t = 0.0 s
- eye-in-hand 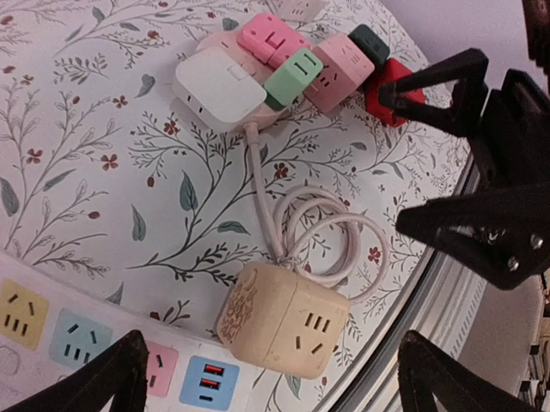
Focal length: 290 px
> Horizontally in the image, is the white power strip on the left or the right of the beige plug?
left
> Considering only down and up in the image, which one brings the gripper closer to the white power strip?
down
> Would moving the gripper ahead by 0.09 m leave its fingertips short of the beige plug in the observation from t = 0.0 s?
no
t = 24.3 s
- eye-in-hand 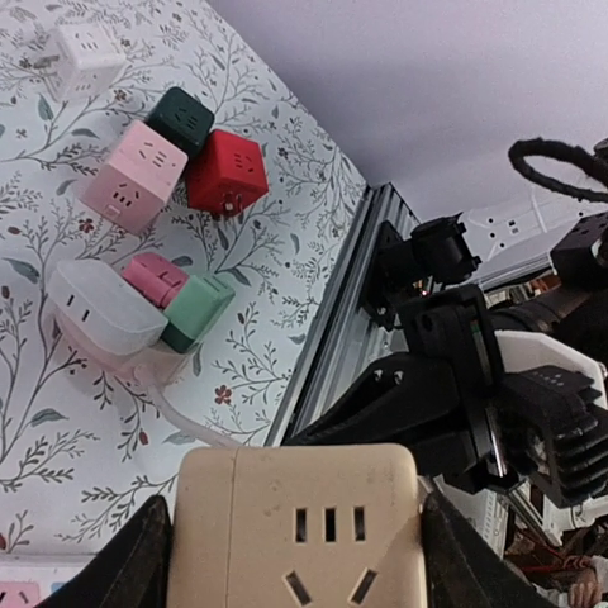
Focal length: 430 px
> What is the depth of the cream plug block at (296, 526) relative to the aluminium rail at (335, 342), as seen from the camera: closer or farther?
closer
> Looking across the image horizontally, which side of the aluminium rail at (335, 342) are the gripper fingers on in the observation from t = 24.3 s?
left
